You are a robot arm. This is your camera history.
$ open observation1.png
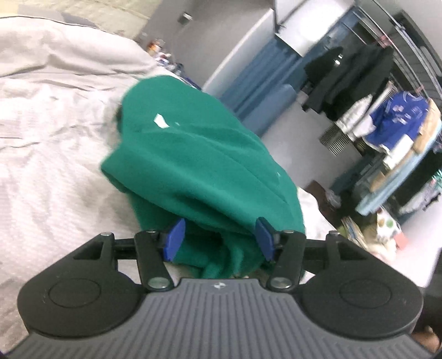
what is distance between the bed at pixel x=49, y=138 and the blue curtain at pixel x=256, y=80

They're about 7.0 feet apart.

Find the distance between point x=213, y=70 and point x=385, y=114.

roughly 4.7 feet

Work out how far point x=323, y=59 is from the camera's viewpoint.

Roughly 4.8 feet from the viewpoint.

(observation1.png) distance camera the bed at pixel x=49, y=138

It's 0.7 feet away.

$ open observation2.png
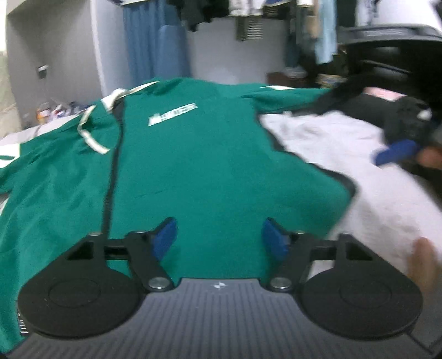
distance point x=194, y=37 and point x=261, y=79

Around 3.0 feet.

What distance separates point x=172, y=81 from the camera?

The camera is 1.8 feet from point x=172, y=81.

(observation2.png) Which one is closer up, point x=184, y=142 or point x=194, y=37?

I'd say point x=184, y=142.

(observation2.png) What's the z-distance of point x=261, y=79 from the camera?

It's 7.3 feet away.

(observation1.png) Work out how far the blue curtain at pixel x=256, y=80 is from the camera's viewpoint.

Roughly 6.6 feet from the viewpoint.

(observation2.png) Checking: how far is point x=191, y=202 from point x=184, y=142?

My estimate is 0.5 feet.

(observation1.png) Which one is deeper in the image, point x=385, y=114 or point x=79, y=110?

Point x=385, y=114.

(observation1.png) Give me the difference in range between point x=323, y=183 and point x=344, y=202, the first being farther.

1.6 feet more distance.

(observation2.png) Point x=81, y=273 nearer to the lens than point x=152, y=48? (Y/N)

Y

